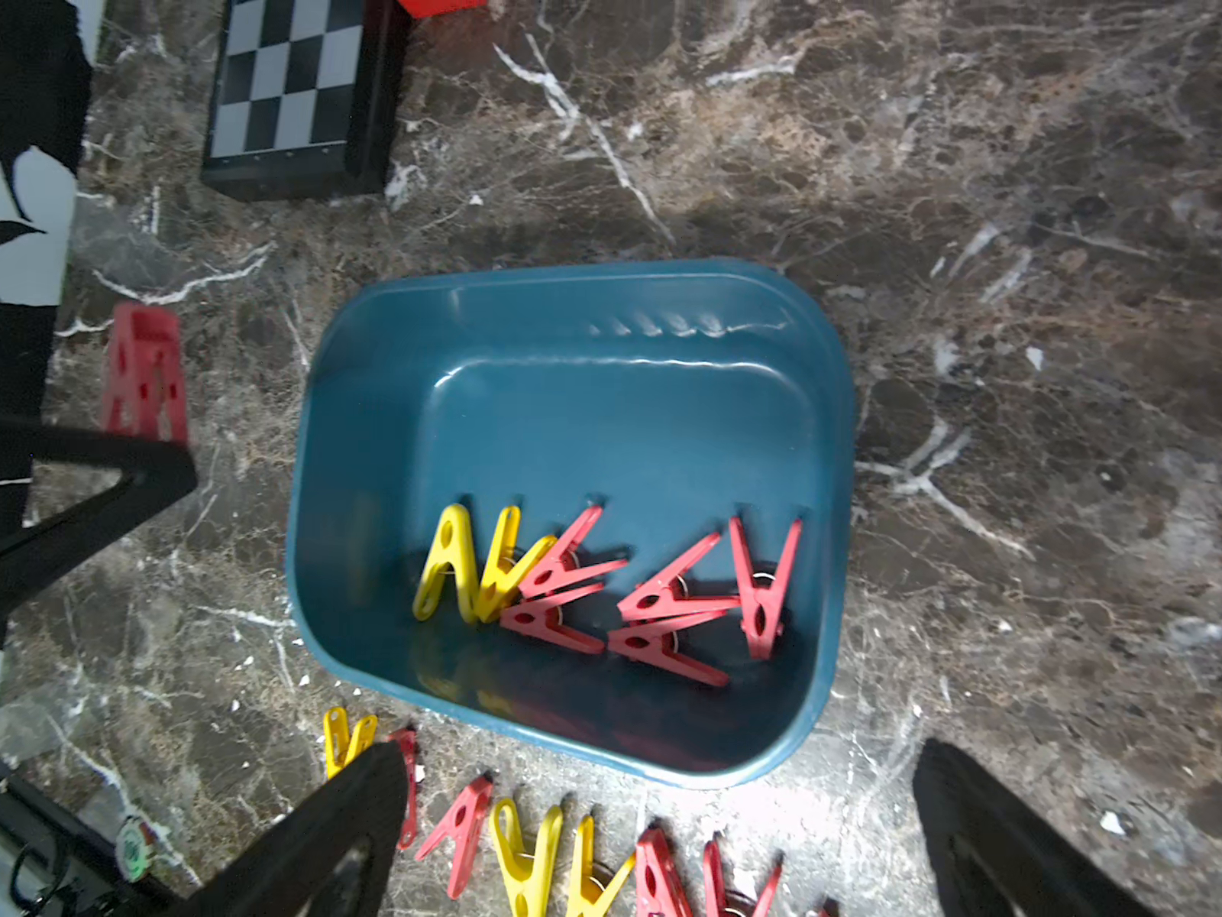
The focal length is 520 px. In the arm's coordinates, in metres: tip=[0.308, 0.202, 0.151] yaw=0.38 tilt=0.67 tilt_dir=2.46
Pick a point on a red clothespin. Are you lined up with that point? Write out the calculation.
Red clothespin: at (763, 600)
Spot straight below the gripper: (769, 638)
Error right in the picture: about -0.003 m
Error up in the picture: about 0.015 m
Picture right, in the arm's axes = (cos(yaw), sin(yaw)) = (cos(0.38), sin(0.38)) = (0.929, 0.371)
Picture up, in the arm's axes = (-sin(yaw), cos(yaw)) = (-0.371, 0.929)
Move = error right * picture right + error up * picture up = -0.003 * (0.929, 0.371) + 0.015 * (-0.371, 0.929) = (-0.008, 0.013) m
Target = tip + move = (0.308, 0.202) + (-0.008, 0.013) = (0.300, 0.215) m
Length of the move = sqrt((-0.008)^2 + 0.013^2) = 0.015 m
Lined up (within 0.02 m)? 0.015 < 0.02, so yes
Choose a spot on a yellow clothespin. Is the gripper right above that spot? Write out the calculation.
Yellow clothespin: at (528, 876)
Spot straight below the gripper: (769, 638)
Error right in the picture: about -0.119 m
Error up in the picture: about -0.114 m
Picture right, in the arm's axes = (cos(yaw), sin(yaw)) = (cos(0.38), sin(0.38)) = (0.929, 0.371)
Picture up, in the arm's axes = (-sin(yaw), cos(yaw)) = (-0.371, 0.929)
Move = error right * picture right + error up * picture up = -0.119 * (0.929, 0.371) + (-0.114) * (-0.371, 0.929) = (-0.068, -0.150) m
Target = tip + move = (0.308, 0.202) + (-0.068, -0.150) = (0.240, 0.052) m
Length of the move = sqrt((-0.068)^2 + (-0.150)^2) = 0.165 m
Lined up (within 0.02 m)? 0.165 >= 0.02, so no
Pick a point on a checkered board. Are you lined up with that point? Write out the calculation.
Checkered board: at (289, 68)
Spot straight below the gripper: (769, 638)
Error right in the picture: about -0.285 m
Error up in the picture: about 0.308 m
Picture right, in the arm's axes = (cos(yaw), sin(yaw)) = (cos(0.38), sin(0.38)) = (0.929, 0.371)
Picture up, in the arm's axes = (-sin(yaw), cos(yaw)) = (-0.371, 0.929)
Move = error right * picture right + error up * picture up = -0.285 * (0.929, 0.371) + 0.308 * (-0.371, 0.929) = (-0.379, 0.180) m
Target = tip + move = (0.308, 0.202) + (-0.379, 0.180) = (-0.071, 0.382) m
Length of the move = sqrt((-0.379)^2 + 0.180^2) = 0.420 m
Lined up (within 0.02 m)? 0.420 >= 0.02, so no
